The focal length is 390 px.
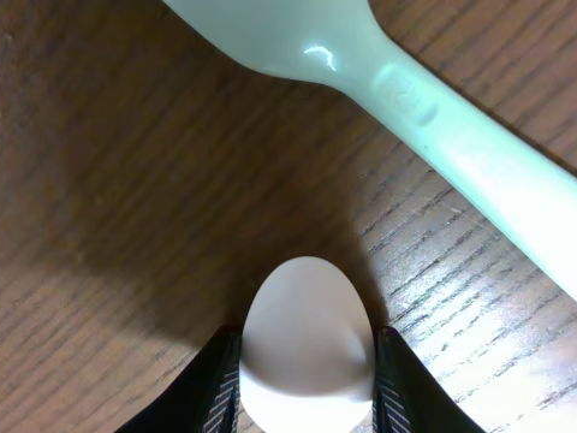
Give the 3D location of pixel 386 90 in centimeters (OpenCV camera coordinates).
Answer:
(1.9, -2.4, 7.4)

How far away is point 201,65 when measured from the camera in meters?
0.077

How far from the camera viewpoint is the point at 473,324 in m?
0.094

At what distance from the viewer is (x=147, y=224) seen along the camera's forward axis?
0.291ft

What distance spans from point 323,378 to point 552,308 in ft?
0.191

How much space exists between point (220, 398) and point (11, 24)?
0.083 metres

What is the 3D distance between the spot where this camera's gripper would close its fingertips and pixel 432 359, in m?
0.033

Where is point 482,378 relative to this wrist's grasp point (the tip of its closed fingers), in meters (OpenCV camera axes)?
(0.047, 0.008, 0.005)

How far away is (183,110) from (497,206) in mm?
69

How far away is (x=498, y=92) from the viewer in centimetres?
7.6

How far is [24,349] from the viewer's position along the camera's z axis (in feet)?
0.335

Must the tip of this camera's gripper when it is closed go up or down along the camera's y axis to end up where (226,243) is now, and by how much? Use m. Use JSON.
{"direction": "up", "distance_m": 0.028}

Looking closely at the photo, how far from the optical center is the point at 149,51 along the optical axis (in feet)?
0.250

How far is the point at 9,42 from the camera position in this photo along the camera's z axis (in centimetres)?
7.7

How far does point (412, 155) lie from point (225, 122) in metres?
0.040

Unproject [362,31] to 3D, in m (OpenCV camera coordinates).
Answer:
(0.014, -0.034, 0.071)

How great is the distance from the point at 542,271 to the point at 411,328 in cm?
3.3

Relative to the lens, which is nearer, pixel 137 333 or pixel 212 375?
pixel 212 375

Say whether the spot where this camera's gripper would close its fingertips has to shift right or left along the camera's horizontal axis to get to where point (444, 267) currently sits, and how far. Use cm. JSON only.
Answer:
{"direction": "right", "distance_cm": 3.2}

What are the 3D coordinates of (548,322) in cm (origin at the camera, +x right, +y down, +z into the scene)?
(6.5, 2.6, 9.3)

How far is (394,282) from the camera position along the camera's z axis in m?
0.091

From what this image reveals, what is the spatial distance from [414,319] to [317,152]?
0.048 metres

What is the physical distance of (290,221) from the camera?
3.43 inches

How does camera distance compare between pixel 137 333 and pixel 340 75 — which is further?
pixel 137 333
